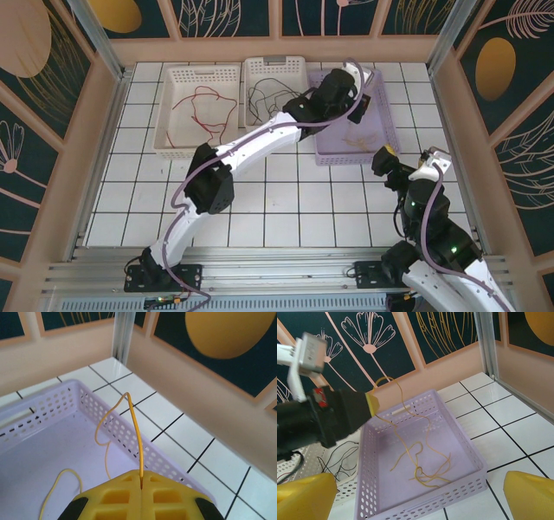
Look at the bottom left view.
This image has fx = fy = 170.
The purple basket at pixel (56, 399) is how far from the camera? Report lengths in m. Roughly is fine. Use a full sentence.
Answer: Looking through the camera, the purple basket at pixel (56, 399) is about 0.33 metres away.
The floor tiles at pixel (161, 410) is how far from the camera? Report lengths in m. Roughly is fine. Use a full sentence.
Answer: Looking through the camera, the floor tiles at pixel (161, 410) is about 0.45 metres away.
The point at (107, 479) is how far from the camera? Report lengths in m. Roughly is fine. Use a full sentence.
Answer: Looking through the camera, the point at (107, 479) is about 0.31 metres away.
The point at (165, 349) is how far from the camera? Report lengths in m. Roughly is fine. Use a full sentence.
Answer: Looking through the camera, the point at (165, 349) is about 0.48 metres away.
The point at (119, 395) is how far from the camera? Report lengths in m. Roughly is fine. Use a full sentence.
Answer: Looking through the camera, the point at (119, 395) is about 0.46 metres away.
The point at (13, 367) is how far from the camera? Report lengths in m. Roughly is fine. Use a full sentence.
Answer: Looking through the camera, the point at (13, 367) is about 0.37 metres away.
